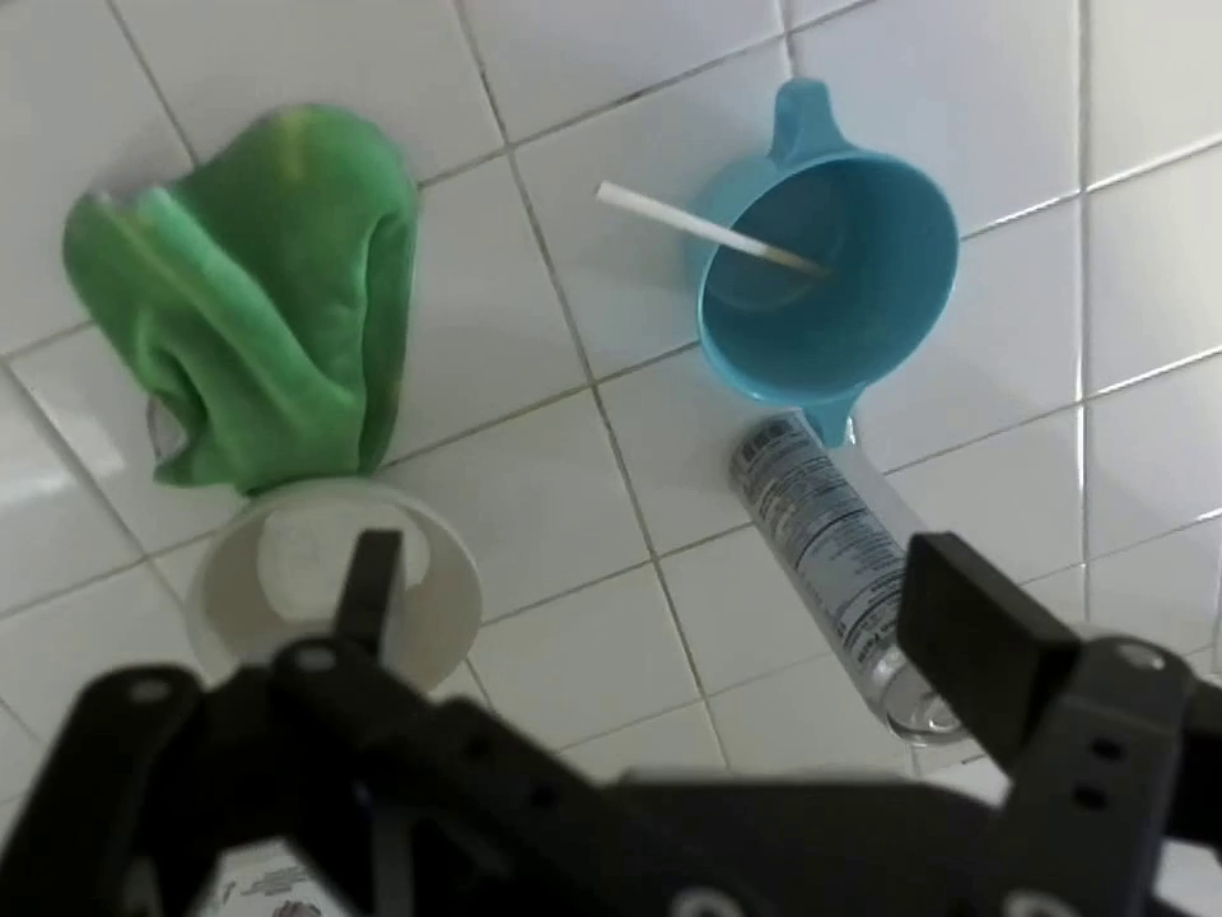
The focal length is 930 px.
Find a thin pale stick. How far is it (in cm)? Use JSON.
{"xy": [704, 229], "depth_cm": 34.3}
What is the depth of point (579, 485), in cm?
45.0
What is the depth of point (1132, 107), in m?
0.382
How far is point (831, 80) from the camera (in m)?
0.364
